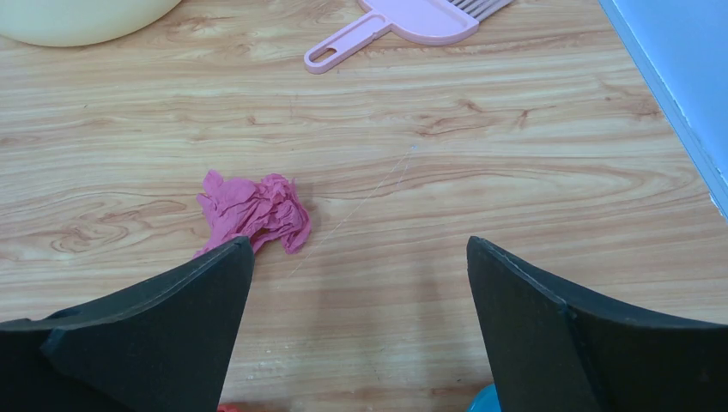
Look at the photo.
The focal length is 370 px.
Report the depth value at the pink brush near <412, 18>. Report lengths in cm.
30.4 centimetres.
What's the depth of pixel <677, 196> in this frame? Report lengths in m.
0.236 metres.
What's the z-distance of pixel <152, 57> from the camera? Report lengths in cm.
29.5 centimetres.
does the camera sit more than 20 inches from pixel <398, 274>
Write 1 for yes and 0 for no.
0
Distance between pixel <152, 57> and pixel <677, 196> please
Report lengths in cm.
39.5 centimetres.
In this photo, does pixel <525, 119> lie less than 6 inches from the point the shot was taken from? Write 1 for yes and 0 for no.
0
